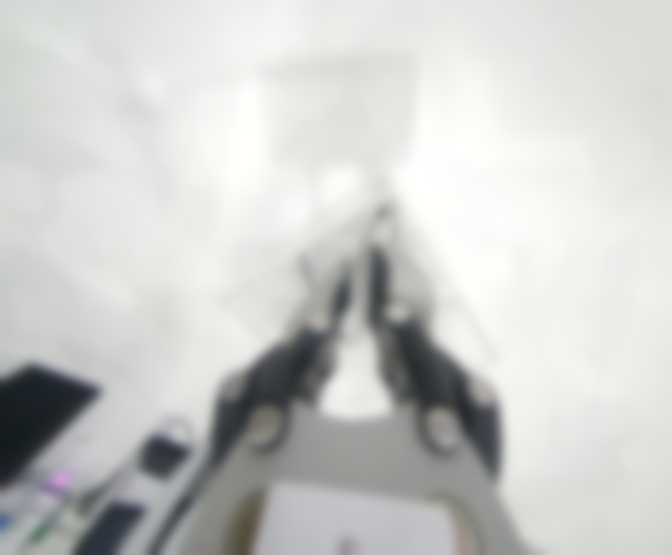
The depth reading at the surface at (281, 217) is 128 mm.
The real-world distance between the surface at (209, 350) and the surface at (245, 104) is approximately 182 mm.
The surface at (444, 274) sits 133 mm from the camera.
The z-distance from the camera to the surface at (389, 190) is 115 mm.
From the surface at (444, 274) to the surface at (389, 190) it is 57 mm.
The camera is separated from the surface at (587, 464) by 208 mm.
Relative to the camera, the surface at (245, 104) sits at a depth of 105 mm.
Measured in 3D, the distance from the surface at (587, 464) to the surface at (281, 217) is 333 mm.
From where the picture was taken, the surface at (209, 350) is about 191 mm away.
